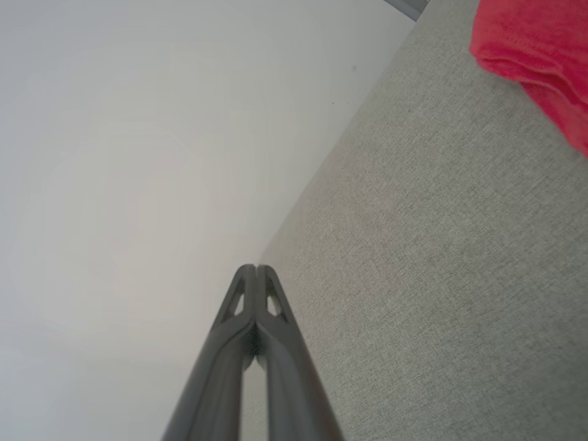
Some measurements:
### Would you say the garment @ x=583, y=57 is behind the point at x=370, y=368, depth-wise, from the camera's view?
no

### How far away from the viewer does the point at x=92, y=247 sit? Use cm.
56.1 centimeters

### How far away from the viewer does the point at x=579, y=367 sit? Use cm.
13.4 centimeters

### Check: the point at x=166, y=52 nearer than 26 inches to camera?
yes

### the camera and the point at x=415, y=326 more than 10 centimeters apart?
yes

